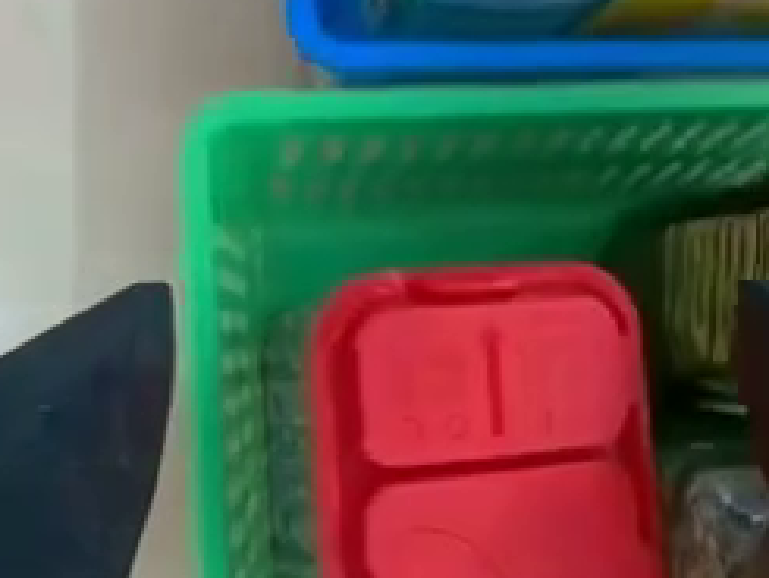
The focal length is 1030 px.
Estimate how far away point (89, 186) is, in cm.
21.4
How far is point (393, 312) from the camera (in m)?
0.138
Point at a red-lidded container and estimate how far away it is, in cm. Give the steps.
Location: (488, 485)
Edges: (319, 515), (655, 493)
Span in pixels = √((655 − 319)² + (515 − 493)²) = 337 px
Real span ≈ 4.6 cm
Distance from the camera = focal length × real span ÷ span in pixels = 1030 × 4.6 ÷ 337 = 14.1 cm
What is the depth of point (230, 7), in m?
0.227
